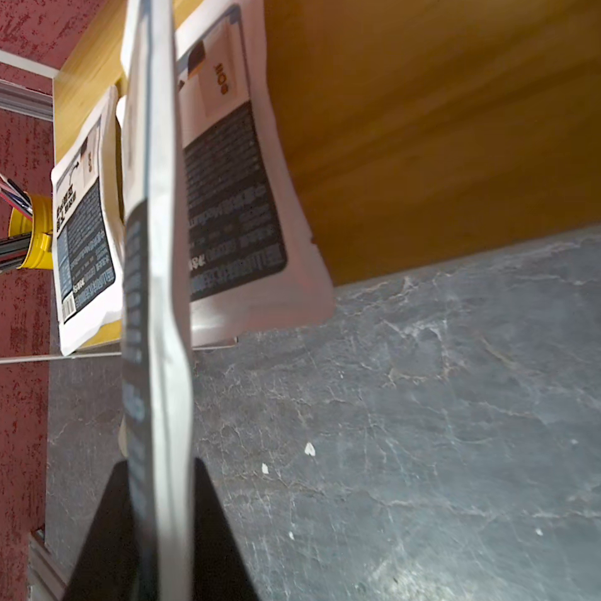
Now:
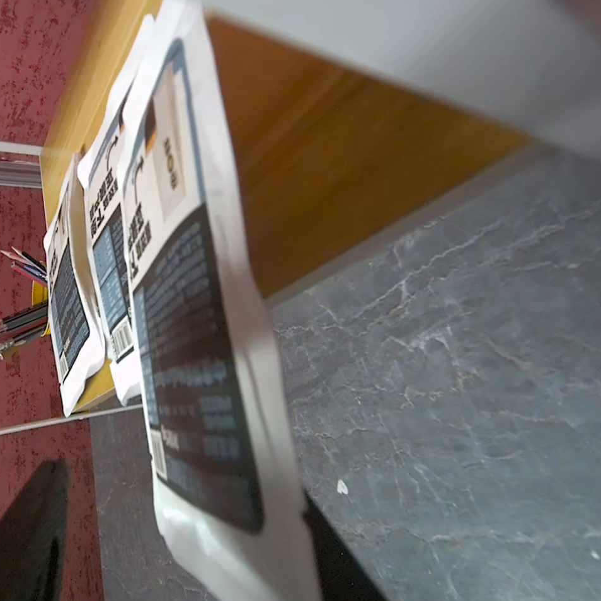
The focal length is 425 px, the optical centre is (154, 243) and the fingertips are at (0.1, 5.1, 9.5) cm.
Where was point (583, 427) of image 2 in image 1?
[554, 425]
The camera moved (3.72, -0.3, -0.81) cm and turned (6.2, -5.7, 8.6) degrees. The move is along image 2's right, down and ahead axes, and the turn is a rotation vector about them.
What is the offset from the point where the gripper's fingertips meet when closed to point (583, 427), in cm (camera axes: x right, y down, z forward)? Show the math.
Same point in image 1: (554, 425)
Lens distortion: small
Corrected for the turn = (554, 425) rotated by (-6.2, 5.7, -8.6) degrees = (698, 430)
Disparity in x = 698 − 583 = 115 px
Pixels from centre = 698 − 154 = 544 px
Depth = (focal length × move right − pixels from centre × move ahead) ÷ disparity = (425 × 3.72 − 544 × (-0.81)) ÷ 115 = (1581 − (-440.64)) ÷ 115 = 2021.64 ÷ 115 = 17.6 cm
Right of the camera ≈ 17.9 cm
Down from the camera ≈ 7.2 cm
Offset = (right, down, depth) − fingertips = (17.9, 7.2, 17.6) − (0.1, 5.1, 9.5) = (17.8, 2.1, 8.1) cm
Would closing now pinch that exact spot? no
